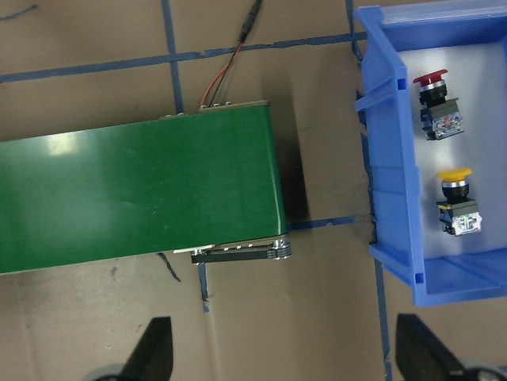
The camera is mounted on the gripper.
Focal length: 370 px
Question: How far forward, along the gripper's axis, is the yellow button located at (455,175) from the tips of the jaws? Measure in centimeters. No need to be exact. Tell me briefly.
Answer: Close to 28 cm.

Question: Exercise: find the lateral displacement from the fingertips to the yellow button located at (455,175). Measure in centimeters. No need to be exact. Tell me briefly.
Answer: Roughly 22 cm right.

